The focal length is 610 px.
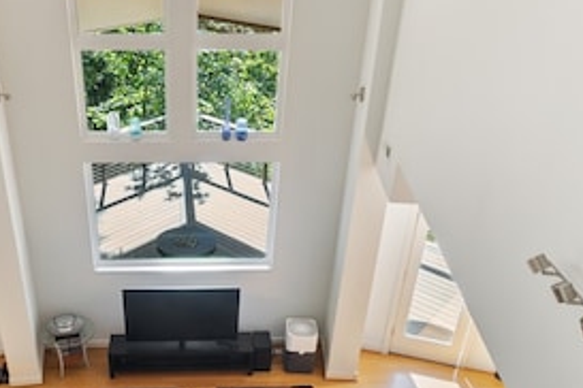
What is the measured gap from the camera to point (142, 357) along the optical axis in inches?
246

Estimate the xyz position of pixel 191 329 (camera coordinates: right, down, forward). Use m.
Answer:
(-1.10, 1.47, 6.40)

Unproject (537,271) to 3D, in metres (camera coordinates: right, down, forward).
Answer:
(0.85, 0.29, 2.32)

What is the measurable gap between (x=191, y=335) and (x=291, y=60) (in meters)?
3.00

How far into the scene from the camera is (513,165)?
2.76 m

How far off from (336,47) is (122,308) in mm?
3444

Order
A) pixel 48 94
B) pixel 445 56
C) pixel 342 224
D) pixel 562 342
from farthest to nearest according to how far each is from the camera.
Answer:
1. pixel 342 224
2. pixel 48 94
3. pixel 445 56
4. pixel 562 342

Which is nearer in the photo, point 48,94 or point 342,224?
point 48,94

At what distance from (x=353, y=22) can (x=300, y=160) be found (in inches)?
52.8

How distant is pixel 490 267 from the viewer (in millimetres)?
2900

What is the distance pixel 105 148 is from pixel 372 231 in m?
2.68

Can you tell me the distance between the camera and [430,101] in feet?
13.4

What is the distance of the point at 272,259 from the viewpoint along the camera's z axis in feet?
21.7

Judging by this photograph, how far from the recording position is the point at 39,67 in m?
5.21

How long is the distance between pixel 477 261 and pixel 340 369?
3.91 metres

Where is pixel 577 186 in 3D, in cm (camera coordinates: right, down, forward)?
(95, -1, 229)

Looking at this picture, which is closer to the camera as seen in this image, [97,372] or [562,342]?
[562,342]

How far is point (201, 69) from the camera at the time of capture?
5.75 metres

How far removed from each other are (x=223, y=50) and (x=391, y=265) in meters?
2.87

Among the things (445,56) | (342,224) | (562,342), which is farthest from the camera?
(342,224)

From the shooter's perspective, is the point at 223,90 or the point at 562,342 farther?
the point at 223,90

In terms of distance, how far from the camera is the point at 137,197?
6.30 m

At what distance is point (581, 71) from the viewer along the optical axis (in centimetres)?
234
